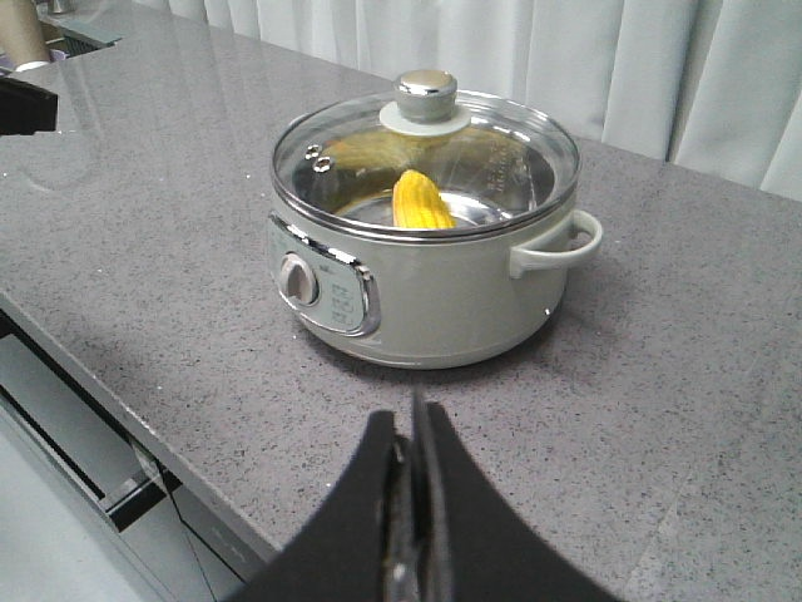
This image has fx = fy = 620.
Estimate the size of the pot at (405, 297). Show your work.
Physical span ≈ 24.1 cm
Edge pixels: (279, 286), (579, 160)
Span in the image = sqrt((579 - 279)^2 + (286 - 160)^2) = 325 px
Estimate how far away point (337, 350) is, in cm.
50.5
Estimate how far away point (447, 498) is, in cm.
8.2
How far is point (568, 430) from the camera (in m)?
0.44
